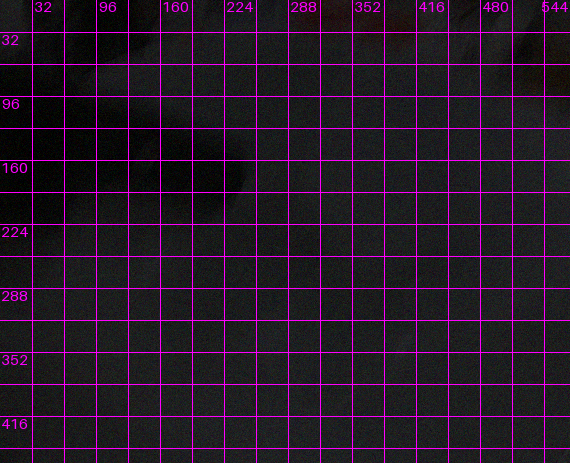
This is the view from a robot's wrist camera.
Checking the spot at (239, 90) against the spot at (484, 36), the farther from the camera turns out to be the spot at (484, 36).
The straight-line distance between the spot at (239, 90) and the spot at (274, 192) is 34 mm.
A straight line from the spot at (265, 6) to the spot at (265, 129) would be 1783 mm long.
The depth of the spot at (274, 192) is 116 mm.
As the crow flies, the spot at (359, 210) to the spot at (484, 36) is 1260 mm.
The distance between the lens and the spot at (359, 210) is 110 mm.
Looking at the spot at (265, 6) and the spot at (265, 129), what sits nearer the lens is the spot at (265, 129).
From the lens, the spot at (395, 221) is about 104 mm away.
